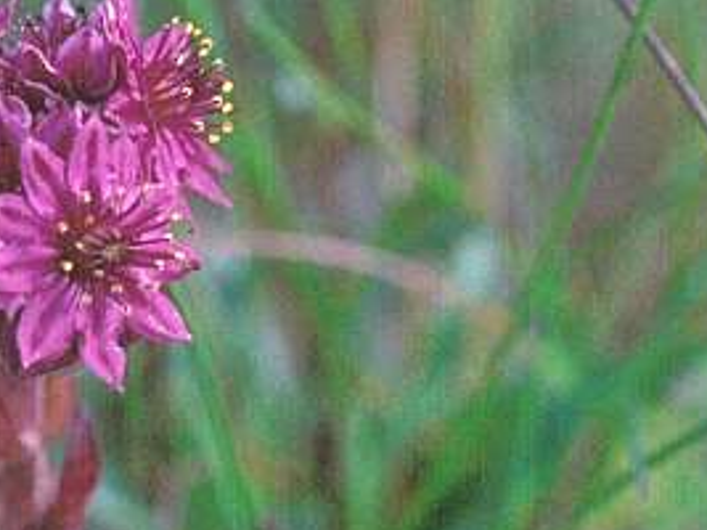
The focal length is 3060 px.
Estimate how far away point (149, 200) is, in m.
0.244
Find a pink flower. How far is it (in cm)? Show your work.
Position in the image: (86, 253)
Edges: (83, 123), (107, 382)
Size in the image = √((107 - 83)² + (382 - 123)²) = 260 px
True size ≈ 2.1 cm
Depth = focal length · true size / size in the image = 3060 · 2.1 / 260 = 24.7 cm
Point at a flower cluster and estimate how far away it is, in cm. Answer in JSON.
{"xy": [22, 165], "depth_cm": 23.9}
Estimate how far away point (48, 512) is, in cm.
26.5
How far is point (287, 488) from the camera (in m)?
0.349
